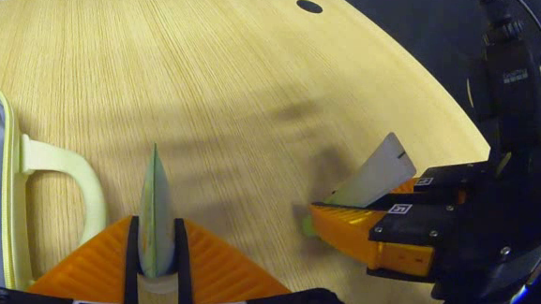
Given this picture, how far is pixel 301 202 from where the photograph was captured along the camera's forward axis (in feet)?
0.965

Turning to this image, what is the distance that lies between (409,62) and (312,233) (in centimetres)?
45.0

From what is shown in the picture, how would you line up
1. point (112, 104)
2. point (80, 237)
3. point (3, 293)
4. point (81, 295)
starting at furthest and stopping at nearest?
point (112, 104), point (80, 237), point (81, 295), point (3, 293)

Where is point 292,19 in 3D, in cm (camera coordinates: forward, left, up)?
(50.0, -5.4, 26.5)

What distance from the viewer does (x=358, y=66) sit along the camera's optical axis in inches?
18.32

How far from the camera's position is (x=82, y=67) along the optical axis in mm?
299

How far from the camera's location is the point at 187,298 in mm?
87

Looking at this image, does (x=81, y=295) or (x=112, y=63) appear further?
(x=112, y=63)

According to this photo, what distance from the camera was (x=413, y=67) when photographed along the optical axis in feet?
1.739

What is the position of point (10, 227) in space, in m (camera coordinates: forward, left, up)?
(0.126, 0.145, -0.063)

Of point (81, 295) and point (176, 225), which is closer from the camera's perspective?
point (81, 295)

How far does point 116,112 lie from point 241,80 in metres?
0.161

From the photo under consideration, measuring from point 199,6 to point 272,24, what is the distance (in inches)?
5.23

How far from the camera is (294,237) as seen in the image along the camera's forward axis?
27.1 centimetres

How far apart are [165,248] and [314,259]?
18.2 centimetres

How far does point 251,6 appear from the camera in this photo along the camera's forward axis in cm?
49.0

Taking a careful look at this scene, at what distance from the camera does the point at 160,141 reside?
0.920 ft

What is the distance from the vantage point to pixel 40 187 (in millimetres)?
204

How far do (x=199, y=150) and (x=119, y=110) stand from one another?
0.326 feet

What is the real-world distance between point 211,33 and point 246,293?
1.354 feet

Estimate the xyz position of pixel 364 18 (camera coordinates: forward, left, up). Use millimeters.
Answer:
(604, -239, 317)

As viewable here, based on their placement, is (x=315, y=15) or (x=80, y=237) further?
(x=315, y=15)

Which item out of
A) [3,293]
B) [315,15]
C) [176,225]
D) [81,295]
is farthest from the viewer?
[315,15]
